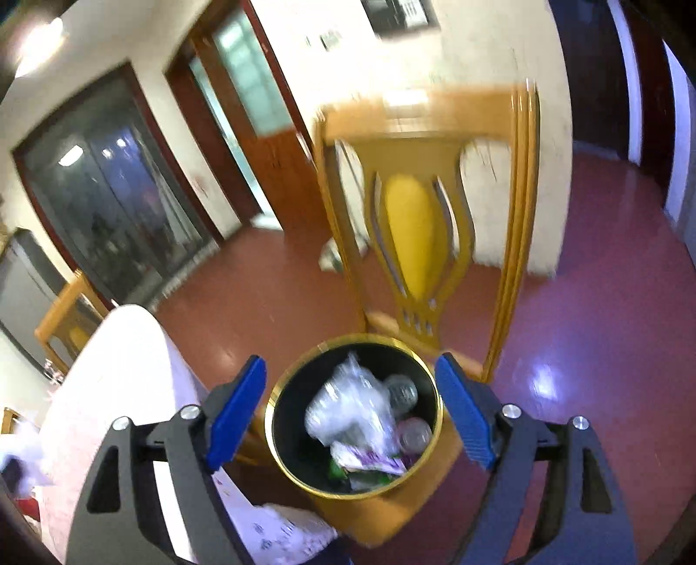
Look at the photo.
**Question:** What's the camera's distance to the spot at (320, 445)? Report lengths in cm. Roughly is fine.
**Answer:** 40

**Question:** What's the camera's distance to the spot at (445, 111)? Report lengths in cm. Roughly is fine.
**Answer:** 27

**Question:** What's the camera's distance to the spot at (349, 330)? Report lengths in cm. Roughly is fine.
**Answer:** 131

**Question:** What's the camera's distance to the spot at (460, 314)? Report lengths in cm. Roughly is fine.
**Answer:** 116

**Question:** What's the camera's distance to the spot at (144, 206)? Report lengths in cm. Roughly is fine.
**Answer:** 208

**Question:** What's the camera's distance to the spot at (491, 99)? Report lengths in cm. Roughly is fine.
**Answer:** 22

